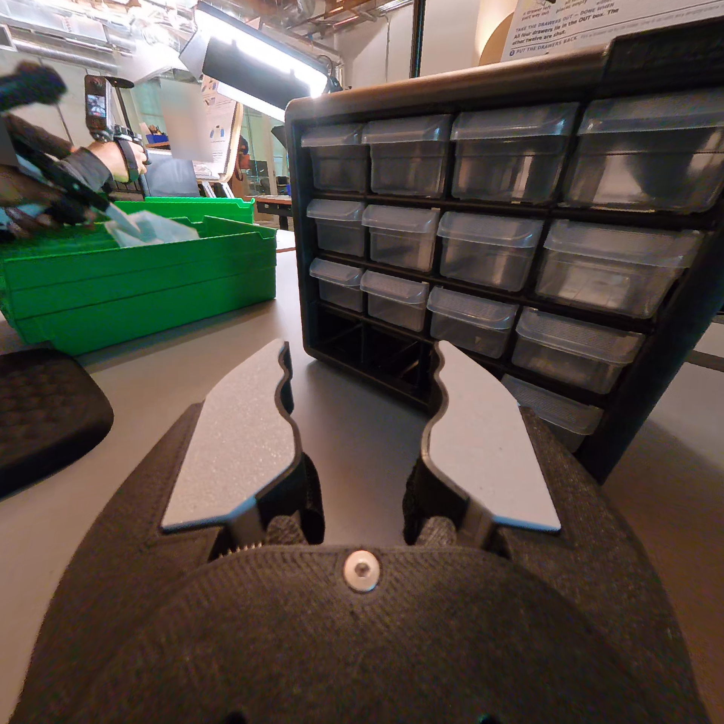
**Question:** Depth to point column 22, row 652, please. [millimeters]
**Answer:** roughly 123 millimeters

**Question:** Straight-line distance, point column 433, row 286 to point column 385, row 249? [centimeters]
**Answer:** roughly 4.6 centimeters

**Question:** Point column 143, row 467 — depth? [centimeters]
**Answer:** roughly 7.1 centimeters

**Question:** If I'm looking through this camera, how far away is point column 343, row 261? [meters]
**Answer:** roughly 0.254 meters

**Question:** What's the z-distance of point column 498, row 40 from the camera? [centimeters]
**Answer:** roughly 43.4 centimeters

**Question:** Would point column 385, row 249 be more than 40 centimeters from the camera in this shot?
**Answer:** nope

